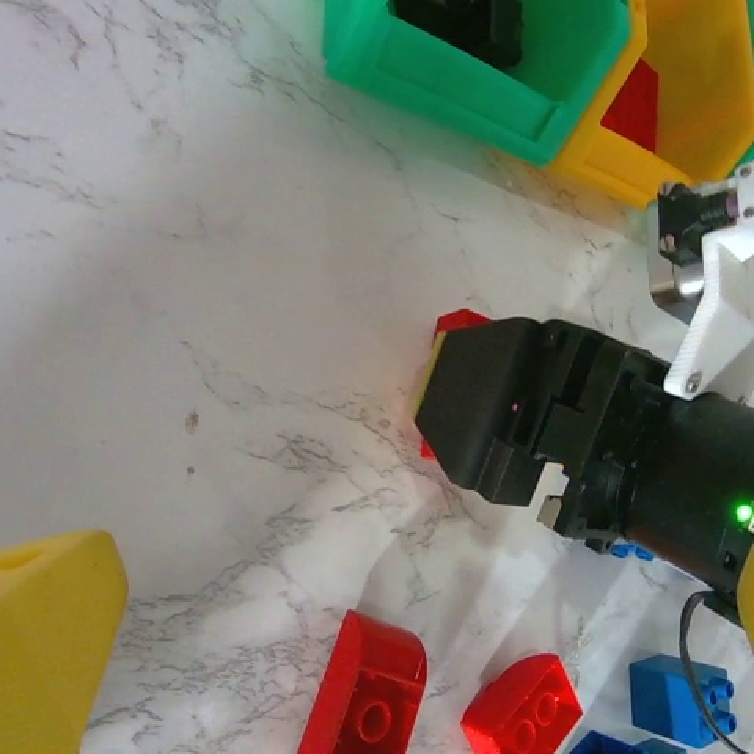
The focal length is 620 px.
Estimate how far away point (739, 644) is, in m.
0.401
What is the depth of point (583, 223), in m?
0.361
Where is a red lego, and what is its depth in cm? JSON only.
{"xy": [369, 695], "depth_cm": 21.2}
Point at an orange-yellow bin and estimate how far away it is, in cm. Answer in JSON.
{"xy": [695, 40], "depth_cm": 37.1}
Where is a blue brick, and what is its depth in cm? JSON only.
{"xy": [663, 706], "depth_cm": 31.3}
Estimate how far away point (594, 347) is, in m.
0.189
